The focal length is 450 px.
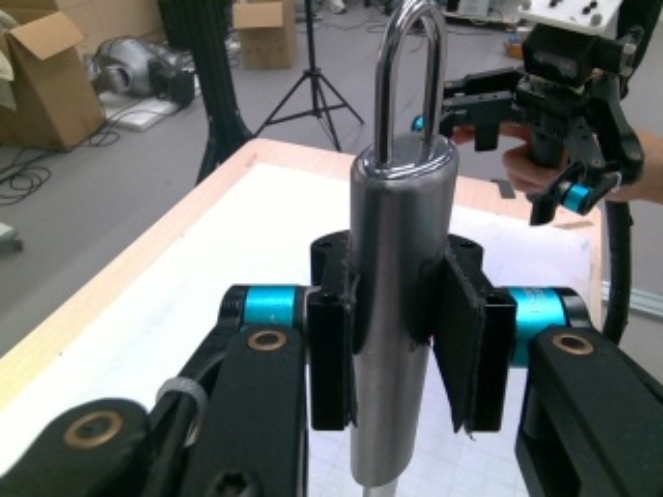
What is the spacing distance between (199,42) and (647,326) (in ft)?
5.021

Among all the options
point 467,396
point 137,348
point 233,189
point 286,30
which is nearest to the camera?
point 467,396

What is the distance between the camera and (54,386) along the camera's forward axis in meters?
0.449

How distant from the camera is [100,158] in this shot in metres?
2.081

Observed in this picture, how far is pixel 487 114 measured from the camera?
0.325 m

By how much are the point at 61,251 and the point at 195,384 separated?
1790mm

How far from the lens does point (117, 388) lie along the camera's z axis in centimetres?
44.4

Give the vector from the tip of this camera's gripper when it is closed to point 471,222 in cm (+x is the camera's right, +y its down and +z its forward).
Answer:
(17.8, -4.3, 49.5)

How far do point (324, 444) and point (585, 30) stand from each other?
363mm

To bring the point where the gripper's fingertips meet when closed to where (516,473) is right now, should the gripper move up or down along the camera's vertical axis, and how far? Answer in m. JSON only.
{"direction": "down", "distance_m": 0.178}

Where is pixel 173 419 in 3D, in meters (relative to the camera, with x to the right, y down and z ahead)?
(-0.022, 0.024, 0.063)

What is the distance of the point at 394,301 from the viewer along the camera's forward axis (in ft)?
0.312

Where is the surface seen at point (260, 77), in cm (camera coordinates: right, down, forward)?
(-42.7, -102.9, 271.9)

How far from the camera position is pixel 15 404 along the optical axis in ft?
1.433

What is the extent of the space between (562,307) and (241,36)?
296.5 cm

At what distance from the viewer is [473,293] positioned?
81mm

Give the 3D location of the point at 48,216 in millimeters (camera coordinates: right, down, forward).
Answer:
(-1086, -123, 1762)

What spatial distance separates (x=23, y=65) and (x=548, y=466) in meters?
2.315

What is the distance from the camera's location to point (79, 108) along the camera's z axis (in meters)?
2.160

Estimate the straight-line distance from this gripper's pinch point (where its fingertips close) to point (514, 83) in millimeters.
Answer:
278

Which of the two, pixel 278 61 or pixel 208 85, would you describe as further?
pixel 278 61

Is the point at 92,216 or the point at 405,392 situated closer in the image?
the point at 405,392

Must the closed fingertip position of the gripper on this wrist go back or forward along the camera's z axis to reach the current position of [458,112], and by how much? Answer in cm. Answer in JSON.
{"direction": "forward", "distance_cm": 21.0}

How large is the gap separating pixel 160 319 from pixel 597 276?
0.511 metres

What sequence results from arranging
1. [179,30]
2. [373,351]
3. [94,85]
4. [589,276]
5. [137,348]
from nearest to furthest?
[373,351], [137,348], [589,276], [94,85], [179,30]

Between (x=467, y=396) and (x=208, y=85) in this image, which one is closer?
(x=467, y=396)

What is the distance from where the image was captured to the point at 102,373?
0.457 metres
